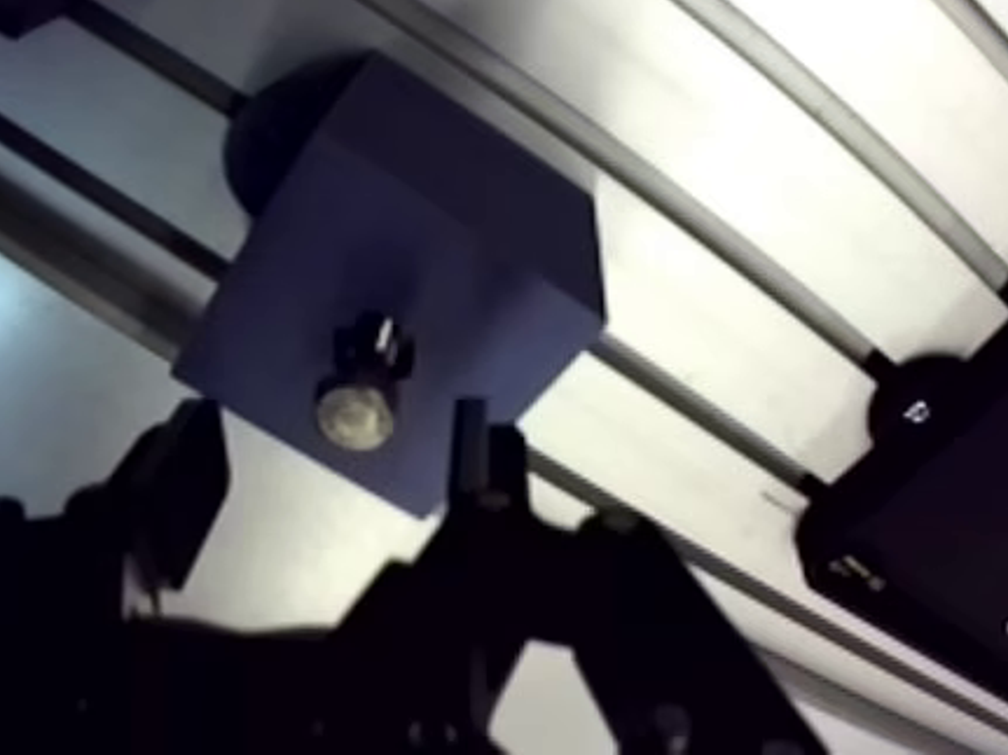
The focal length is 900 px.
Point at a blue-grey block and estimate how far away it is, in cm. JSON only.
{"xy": [426, 227], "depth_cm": 18.3}
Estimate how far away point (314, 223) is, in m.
0.183
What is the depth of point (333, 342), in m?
0.197
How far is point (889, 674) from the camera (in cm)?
36.3
